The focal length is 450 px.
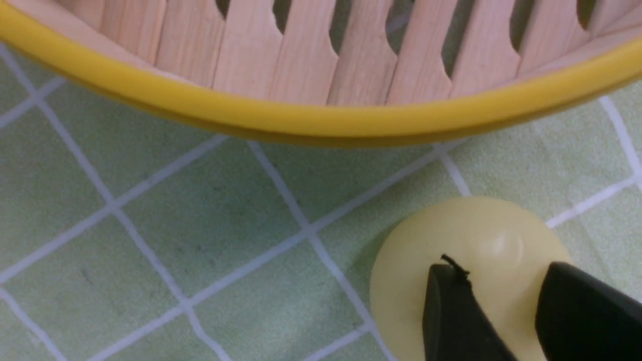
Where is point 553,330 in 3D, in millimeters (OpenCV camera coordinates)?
(53, 33, 105)

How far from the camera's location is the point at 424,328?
0.389 ft

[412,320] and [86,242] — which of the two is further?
[86,242]

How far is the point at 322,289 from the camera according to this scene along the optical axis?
149 mm

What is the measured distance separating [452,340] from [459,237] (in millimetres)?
37

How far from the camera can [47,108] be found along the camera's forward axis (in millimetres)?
138

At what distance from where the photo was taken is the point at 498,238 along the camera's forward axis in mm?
114

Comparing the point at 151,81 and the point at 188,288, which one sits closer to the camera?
the point at 151,81

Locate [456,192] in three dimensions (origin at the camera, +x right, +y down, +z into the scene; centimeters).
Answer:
(4.2, 0.2, 14.3)

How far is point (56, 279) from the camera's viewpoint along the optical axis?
0.148 m

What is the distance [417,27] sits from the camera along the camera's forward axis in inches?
4.34

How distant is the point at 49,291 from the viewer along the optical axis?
148mm

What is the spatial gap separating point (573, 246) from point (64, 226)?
6.39 inches

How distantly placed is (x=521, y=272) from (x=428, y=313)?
2.5 cm

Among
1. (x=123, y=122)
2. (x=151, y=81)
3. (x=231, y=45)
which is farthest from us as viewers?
(x=123, y=122)

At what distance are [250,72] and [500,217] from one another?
0.074m

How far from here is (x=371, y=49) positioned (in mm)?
111

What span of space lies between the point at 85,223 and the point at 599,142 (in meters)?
0.162

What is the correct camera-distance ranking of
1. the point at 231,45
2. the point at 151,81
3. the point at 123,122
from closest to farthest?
the point at 151,81, the point at 231,45, the point at 123,122

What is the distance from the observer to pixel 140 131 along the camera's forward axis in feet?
0.456

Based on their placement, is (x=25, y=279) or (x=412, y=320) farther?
(x=25, y=279)

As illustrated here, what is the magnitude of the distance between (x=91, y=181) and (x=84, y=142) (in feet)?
0.040

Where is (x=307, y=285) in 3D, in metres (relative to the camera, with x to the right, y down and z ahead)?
(-0.005, 0.033, 0.148)
